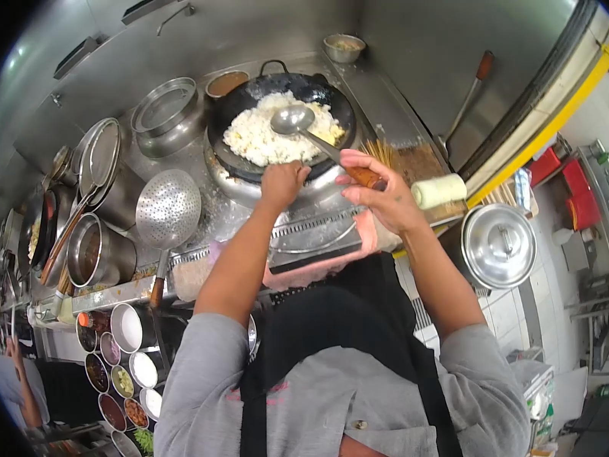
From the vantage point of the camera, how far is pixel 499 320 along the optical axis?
45.06 inches

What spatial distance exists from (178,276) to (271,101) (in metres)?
0.613

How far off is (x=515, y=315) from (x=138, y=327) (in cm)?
218.0

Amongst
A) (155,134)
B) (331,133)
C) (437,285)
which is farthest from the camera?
(155,134)

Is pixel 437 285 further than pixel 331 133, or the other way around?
pixel 331 133

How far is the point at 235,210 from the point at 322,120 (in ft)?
1.282

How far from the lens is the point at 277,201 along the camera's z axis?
469 millimetres

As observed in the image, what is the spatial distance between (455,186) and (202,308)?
27.84 inches

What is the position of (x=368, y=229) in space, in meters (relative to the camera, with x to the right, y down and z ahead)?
(0.170, 0.003, 0.611)

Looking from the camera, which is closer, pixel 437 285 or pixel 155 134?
pixel 437 285

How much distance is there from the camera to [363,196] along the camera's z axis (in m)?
0.308

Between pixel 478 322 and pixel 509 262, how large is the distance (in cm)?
63.2

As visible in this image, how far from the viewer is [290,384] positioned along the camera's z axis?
0.201m

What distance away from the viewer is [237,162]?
608mm

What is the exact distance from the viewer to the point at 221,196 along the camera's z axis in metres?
0.735

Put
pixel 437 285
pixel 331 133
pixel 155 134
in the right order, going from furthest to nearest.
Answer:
pixel 155 134 > pixel 331 133 > pixel 437 285

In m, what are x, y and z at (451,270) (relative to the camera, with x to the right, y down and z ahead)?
(0.232, 0.066, 0.313)

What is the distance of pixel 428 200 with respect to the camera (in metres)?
0.580

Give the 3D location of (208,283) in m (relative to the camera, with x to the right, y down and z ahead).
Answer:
(-0.154, 0.086, 0.343)

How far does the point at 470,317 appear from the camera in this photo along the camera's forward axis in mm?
302

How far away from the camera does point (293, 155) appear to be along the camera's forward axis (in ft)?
2.129

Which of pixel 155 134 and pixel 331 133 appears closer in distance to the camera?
pixel 331 133

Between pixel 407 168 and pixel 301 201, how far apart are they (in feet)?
1.161
